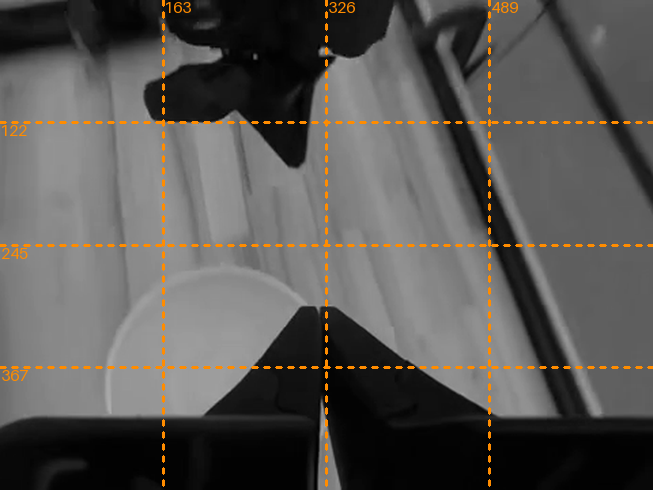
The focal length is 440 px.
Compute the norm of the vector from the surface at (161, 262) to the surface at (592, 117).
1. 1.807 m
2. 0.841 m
1
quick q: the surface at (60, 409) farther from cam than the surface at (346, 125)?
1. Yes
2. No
2
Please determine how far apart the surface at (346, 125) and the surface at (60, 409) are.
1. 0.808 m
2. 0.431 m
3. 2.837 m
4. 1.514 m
2
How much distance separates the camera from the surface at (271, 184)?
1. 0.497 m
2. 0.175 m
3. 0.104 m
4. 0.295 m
1
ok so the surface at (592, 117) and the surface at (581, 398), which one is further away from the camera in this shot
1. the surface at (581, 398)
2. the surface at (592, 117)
2
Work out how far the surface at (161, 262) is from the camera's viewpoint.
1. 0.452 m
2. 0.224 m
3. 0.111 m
1
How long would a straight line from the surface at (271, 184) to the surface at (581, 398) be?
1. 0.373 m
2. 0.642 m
1
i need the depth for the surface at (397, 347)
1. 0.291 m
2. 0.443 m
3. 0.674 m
2
